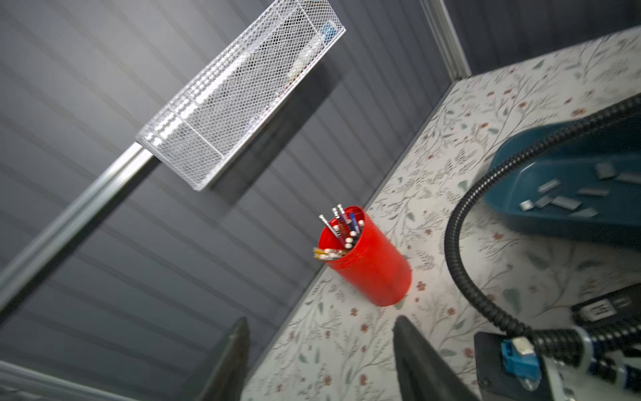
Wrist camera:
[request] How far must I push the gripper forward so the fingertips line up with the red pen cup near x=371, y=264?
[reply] 0.216 m.
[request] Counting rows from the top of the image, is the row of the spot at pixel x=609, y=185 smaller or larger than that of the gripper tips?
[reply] Smaller.
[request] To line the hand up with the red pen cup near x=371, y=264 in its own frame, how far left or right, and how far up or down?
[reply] Right 0.083 m, down 0.158 m.
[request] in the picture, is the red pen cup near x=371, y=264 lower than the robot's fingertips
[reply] No.
